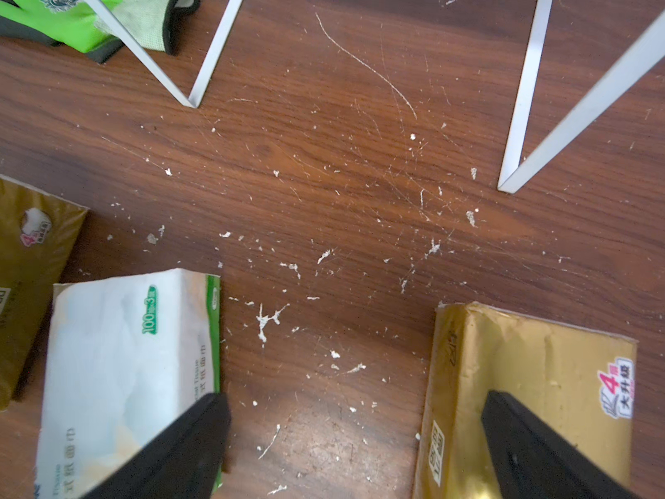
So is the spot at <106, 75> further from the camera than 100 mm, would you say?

Yep.

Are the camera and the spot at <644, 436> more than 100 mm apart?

Yep.

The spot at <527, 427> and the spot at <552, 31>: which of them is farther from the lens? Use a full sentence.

Measured from the camera, the farther of the spot at <527, 427> and the spot at <552, 31> is the spot at <552, 31>.

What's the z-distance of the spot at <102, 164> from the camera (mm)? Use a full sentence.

As far as I can tell, the spot at <102, 164> is 279 mm from the camera.

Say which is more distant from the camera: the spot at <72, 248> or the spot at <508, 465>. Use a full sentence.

When the spot at <72, 248> and the spot at <508, 465> are compared by camera distance, the farther is the spot at <72, 248>.

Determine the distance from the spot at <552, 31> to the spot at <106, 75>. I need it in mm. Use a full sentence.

The Euclidean distance from the spot at <552, 31> to the spot at <106, 75> measures 443 mm.

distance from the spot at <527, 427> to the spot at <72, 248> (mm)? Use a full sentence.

The spot at <527, 427> and the spot at <72, 248> are 333 mm apart.

